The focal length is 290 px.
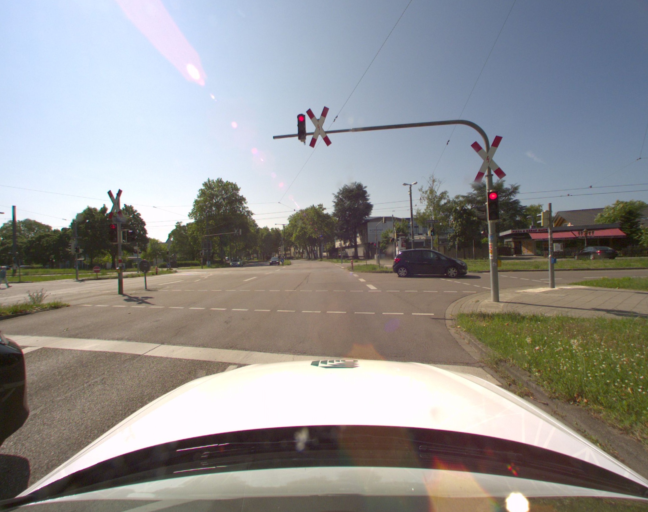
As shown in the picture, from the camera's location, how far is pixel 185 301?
31.7 feet

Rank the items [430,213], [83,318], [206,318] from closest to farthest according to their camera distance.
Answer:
[206,318] → [83,318] → [430,213]

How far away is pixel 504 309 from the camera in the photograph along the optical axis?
7035mm

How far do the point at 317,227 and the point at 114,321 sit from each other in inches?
2162

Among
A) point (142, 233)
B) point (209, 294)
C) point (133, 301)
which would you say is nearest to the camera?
point (133, 301)

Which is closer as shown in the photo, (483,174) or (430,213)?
(483,174)

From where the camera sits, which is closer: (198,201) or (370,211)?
(198,201)

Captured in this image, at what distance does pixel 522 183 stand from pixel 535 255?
105 feet

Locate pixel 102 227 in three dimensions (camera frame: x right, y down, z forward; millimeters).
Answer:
(-39731, -5154, 52755)

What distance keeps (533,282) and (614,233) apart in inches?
1383

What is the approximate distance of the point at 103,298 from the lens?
37.4 feet

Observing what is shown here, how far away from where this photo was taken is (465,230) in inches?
1631

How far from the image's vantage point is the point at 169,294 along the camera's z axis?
12218 millimetres

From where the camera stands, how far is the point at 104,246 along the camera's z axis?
172ft

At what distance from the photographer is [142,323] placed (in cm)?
668

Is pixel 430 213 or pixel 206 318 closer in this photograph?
pixel 206 318

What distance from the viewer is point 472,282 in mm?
12839

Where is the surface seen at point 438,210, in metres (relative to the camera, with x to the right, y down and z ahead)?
(19.00, -7.49, 47.14)

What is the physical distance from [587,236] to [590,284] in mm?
32845

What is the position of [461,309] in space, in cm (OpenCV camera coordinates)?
(349, 133, 722)

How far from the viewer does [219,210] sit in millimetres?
61075

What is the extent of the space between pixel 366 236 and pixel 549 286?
56934 mm

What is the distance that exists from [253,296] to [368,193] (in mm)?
59399
